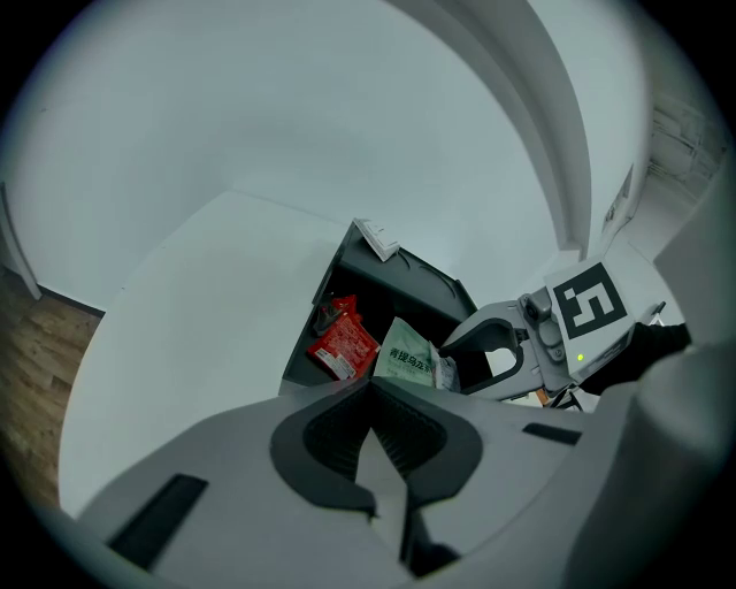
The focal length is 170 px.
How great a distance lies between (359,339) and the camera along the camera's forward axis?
19.3cm

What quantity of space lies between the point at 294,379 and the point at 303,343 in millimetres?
35

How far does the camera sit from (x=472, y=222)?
0.57 meters

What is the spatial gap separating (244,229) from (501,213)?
843 millimetres

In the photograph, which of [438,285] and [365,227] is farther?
[438,285]

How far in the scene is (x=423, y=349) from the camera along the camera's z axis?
0.727ft

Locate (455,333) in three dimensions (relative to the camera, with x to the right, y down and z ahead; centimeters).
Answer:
(11.4, 5.0, 20.7)

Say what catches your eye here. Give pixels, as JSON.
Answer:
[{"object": "green light", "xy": [581, 357]}]

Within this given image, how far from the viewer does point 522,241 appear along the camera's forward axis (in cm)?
71.2

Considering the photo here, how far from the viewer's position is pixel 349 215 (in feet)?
1.49

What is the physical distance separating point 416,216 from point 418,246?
0.12 meters

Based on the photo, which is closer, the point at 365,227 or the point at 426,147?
the point at 365,227

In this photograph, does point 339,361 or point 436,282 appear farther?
point 436,282

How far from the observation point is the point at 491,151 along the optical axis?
0.38 meters

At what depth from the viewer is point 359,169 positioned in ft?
1.22

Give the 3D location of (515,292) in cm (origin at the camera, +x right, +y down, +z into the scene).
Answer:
(94.5, -1.0, 91.0)

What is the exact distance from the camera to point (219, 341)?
0.419 feet

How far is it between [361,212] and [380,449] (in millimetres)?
497
